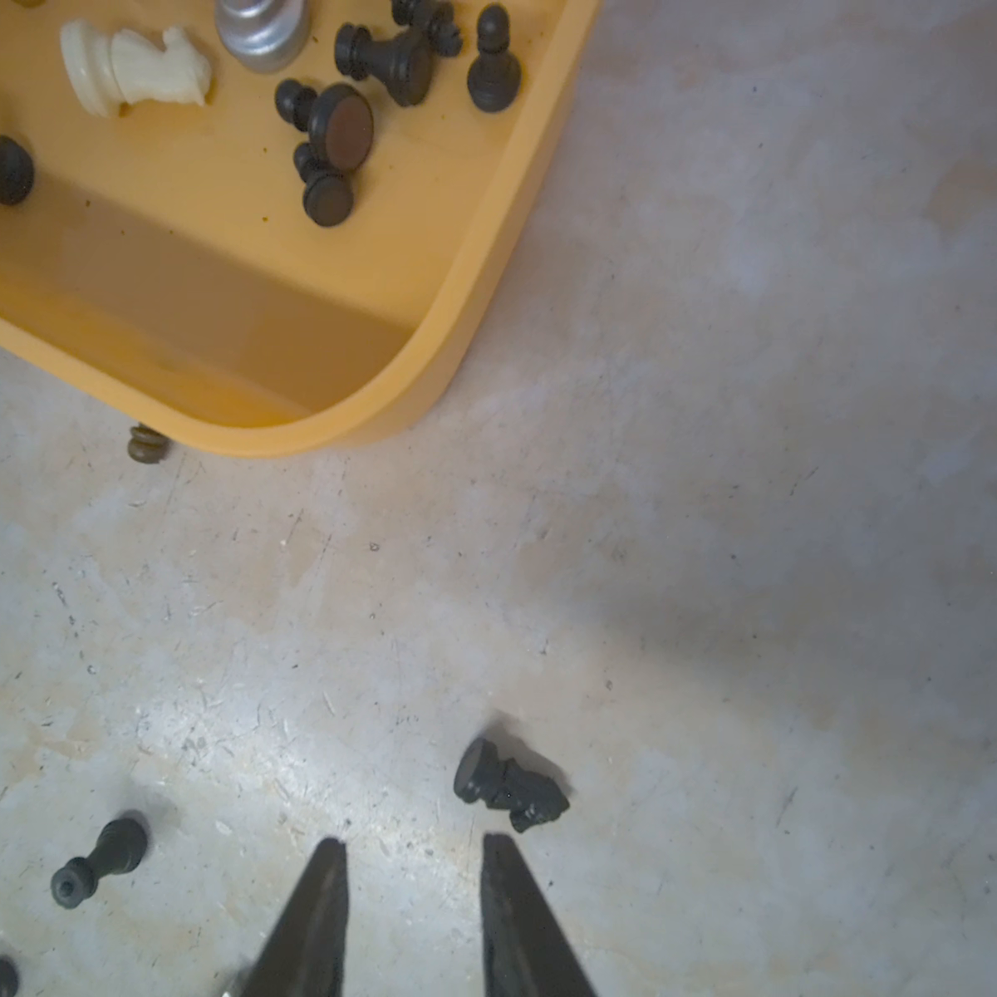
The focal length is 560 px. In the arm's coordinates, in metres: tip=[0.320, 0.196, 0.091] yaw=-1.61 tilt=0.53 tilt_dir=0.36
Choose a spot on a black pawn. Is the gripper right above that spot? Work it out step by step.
Black pawn: pixel (2, 164)
Going straight down, the gripper lands at: (477, 706)
Offset right in the picture ≈ -0.163 m
Offset up in the picture ≈ 0.167 m
Picture right, in the arm's axes = (cos(yaw), sin(yaw)) = (cos(-1.61), sin(-1.61)) = (-0.039, -0.999)
Picture up, in the arm's axes = (-sin(yaw), cos(yaw)) = (0.999, -0.039)
Move = offset right × picture right + offset up × picture up = -0.163 × (-0.039, -0.999) + 0.167 × (0.999, -0.039) = (0.173, 0.156) m
Target = tip + move = (0.320, 0.196) + (0.173, 0.156) = (0.493, 0.352) m
Distance to move = √(0.173² + 0.156²) = 0.233 m
Lined up (within 0.02 m)? 0.233 ≥ 0.02, so no
